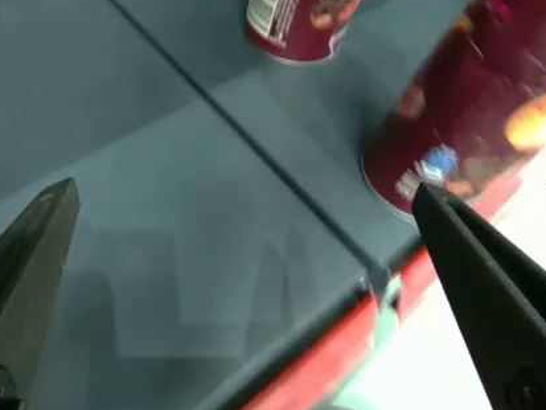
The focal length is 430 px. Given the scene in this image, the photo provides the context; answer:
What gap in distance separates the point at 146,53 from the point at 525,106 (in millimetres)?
201

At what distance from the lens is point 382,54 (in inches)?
12.37

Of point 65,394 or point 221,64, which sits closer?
point 65,394

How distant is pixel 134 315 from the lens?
7.12 inches

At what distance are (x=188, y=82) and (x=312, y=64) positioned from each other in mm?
84

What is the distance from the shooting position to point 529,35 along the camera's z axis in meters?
0.167

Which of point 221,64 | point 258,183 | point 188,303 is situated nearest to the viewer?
point 188,303

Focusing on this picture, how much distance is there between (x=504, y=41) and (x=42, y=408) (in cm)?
21.9

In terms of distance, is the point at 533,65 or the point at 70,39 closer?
the point at 533,65

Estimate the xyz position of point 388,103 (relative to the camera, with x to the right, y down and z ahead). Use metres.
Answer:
(0.071, -0.063, 0.288)

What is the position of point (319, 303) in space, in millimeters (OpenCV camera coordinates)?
(21, 46, 204)

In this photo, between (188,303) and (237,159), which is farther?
(237,159)

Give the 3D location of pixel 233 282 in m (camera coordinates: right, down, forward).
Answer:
(-0.019, 0.036, 0.200)

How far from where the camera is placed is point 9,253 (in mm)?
86

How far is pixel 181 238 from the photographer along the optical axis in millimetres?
206

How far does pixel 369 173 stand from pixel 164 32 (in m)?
0.158

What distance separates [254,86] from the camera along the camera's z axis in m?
0.270

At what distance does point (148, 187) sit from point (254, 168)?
0.058 metres

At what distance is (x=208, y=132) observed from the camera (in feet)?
0.800

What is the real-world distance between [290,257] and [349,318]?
0.128 ft

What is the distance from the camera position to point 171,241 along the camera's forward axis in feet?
0.668

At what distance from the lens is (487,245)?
11.2cm

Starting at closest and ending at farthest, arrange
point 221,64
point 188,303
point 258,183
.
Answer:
point 188,303
point 258,183
point 221,64
